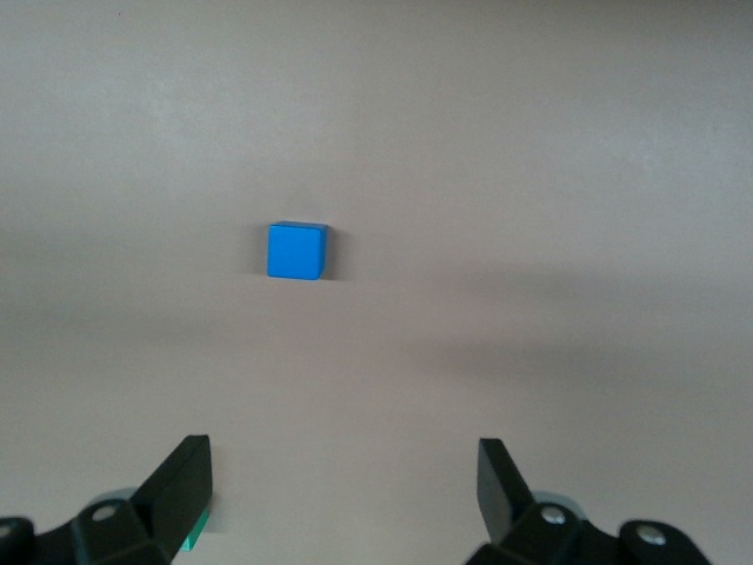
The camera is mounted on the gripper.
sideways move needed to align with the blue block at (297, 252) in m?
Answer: 0.064 m to the left
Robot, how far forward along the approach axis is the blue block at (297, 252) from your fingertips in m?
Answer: ~0.271 m
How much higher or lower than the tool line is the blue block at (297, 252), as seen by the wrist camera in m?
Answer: 0.059 m up
